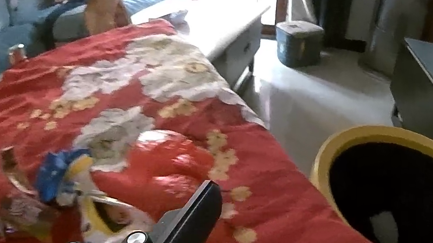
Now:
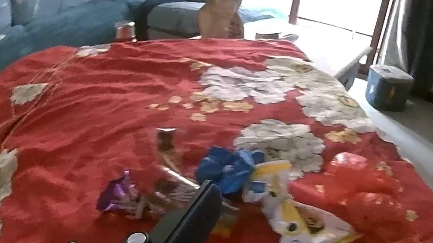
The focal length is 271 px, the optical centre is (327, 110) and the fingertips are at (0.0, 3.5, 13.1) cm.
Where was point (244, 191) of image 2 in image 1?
[58, 195]
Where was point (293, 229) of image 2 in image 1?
[87, 229]
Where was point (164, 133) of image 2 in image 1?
[5, 153]
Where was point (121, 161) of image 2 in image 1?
out of view
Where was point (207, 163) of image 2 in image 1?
[41, 173]
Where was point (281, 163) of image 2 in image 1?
[87, 158]
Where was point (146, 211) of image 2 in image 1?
[6, 232]
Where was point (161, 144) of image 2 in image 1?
[5, 164]
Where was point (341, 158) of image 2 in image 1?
[140, 139]
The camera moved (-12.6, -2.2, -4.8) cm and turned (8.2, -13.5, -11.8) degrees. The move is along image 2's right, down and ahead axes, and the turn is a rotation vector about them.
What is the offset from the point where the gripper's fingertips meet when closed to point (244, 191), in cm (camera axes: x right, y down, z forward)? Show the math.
In image 1: (58, 195)
Lens distortion: too large to triangulate
Depth by eye ≈ 21.8 cm
Right of the camera ≈ -7.1 cm
Down from the camera ≈ 7.0 cm
Offset = (right, down, depth) − fingertips = (-7.1, 7.0, 21.8) − (0.0, 3.5, 13.1) = (-7.1, 3.5, 8.7) cm
Between the fingers? no
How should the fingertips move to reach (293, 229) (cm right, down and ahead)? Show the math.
In image 1: (87, 229)
Lens distortion: too large to triangulate
Depth by eye ≈ 19.7 cm
Right of the camera ≈ -2.7 cm
Down from the camera ≈ 9.4 cm
Offset = (right, down, depth) − fingertips = (-2.7, 9.4, 19.7) − (0.0, 3.5, 13.1) = (-2.7, 5.9, 6.6) cm
Between the fingers? no
